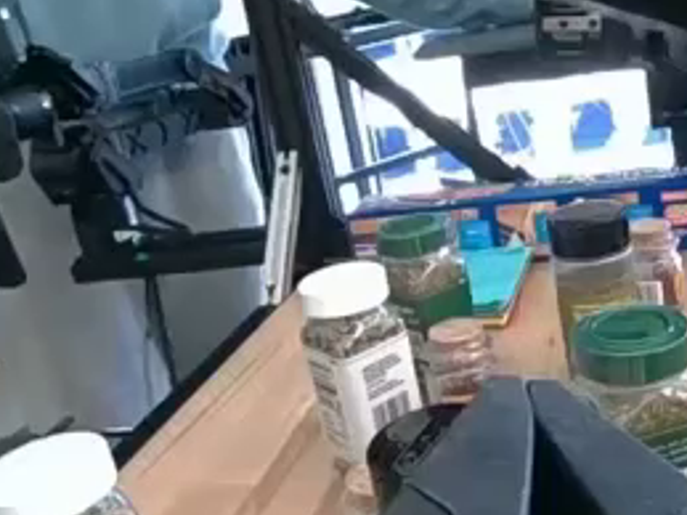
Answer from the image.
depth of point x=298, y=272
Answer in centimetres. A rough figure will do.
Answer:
81 centimetres.
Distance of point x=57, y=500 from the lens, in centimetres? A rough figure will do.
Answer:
30 centimetres.
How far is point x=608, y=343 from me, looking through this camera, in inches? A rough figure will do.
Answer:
12 inches.
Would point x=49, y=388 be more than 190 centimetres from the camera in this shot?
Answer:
Nope.
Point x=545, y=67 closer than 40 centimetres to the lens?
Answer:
Nope.
